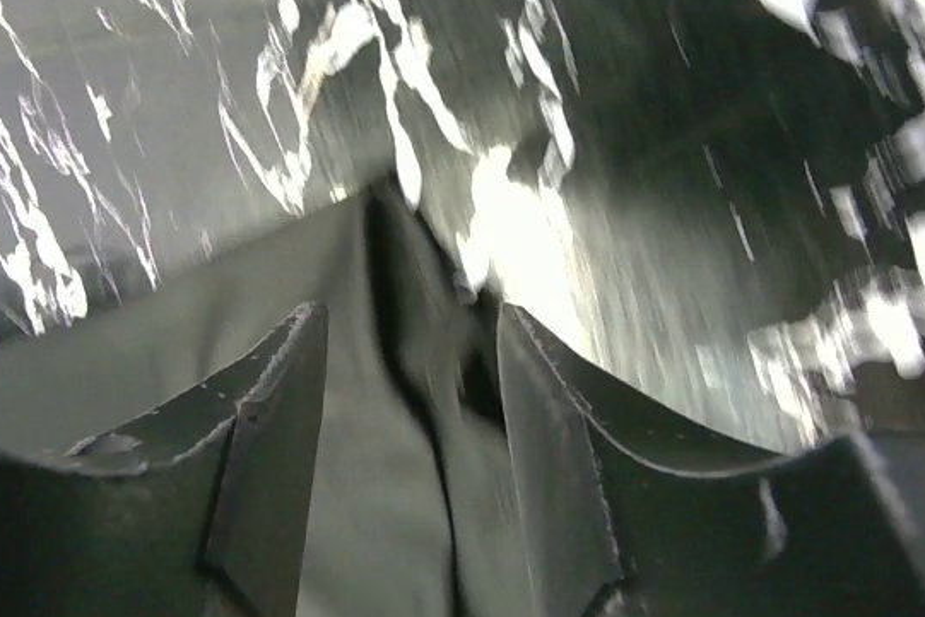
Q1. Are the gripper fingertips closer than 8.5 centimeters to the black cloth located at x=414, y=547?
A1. nope

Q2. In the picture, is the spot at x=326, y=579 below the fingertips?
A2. yep

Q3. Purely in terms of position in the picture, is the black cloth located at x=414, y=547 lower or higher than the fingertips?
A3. lower

